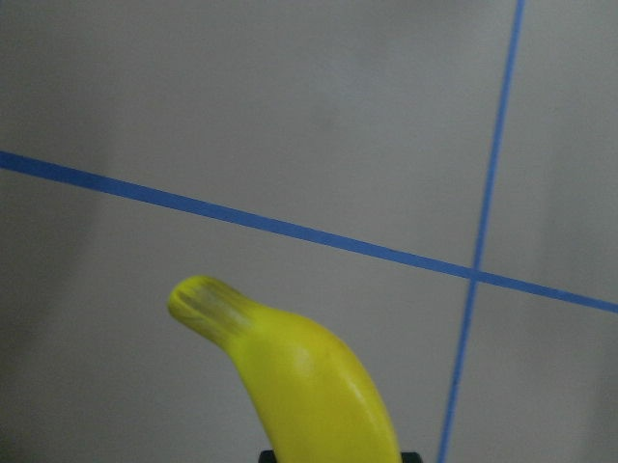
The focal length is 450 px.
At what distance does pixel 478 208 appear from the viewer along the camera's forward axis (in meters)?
0.408

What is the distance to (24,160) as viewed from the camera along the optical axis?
0.270m

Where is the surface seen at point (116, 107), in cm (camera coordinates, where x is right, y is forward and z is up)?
(-12.4, 28.7, 8.1)

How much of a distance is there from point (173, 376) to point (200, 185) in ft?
0.439

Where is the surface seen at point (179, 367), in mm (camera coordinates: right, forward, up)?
(-90, 312, -93)

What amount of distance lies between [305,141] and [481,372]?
27.2 cm

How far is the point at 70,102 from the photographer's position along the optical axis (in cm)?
27.7

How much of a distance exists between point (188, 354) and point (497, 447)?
0.317 m

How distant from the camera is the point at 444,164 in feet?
1.282

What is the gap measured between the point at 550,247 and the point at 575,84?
0.166m

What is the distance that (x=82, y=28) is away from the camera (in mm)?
277

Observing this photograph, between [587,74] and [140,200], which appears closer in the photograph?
[140,200]

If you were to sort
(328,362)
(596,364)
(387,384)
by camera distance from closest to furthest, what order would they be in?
1. (328,362)
2. (387,384)
3. (596,364)

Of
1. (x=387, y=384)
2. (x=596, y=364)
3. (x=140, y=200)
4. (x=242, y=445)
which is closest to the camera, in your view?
(x=140, y=200)

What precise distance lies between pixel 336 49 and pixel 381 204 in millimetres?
126

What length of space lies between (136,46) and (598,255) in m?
0.482

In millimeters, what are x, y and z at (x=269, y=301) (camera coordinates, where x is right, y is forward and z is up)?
(-29, 336, -51)

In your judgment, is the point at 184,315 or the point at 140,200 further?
the point at 140,200

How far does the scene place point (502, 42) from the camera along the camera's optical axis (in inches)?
16.08

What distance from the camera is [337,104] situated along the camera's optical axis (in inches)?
13.69

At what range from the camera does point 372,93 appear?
35.9 centimetres

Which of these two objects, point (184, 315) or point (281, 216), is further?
point (281, 216)

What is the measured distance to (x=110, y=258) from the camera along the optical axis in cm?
29.1
